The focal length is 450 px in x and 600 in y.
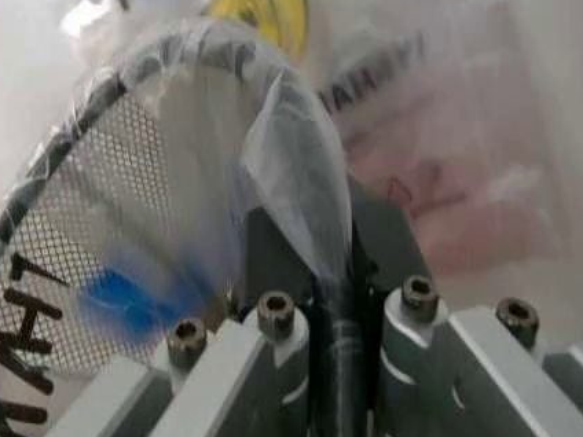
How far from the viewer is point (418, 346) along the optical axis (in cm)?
9.4

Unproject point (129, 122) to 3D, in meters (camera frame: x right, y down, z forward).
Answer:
(-0.066, -0.029, 0.176)

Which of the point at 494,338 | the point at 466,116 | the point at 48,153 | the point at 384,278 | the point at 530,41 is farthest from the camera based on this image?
the point at 530,41

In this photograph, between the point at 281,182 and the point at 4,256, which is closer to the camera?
the point at 281,182

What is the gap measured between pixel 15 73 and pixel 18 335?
357 millimetres

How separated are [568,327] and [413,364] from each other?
0.369 metres

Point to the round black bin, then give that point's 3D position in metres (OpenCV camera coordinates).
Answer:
(33, 270), at (-0.125, 0.019, 0.208)

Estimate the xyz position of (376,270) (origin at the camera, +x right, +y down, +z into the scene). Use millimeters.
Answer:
(20, 9, 108)

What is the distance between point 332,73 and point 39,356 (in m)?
0.212

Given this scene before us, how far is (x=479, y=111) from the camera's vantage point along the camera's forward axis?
0.267m

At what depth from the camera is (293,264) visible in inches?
4.33

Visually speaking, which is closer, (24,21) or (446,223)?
(446,223)

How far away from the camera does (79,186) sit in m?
0.196

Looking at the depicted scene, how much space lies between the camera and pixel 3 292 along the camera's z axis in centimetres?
20.6

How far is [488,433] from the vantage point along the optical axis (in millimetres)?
76

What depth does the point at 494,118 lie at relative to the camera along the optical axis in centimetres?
26.4

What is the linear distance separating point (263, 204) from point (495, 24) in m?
0.192

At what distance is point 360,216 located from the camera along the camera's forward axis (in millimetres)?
121
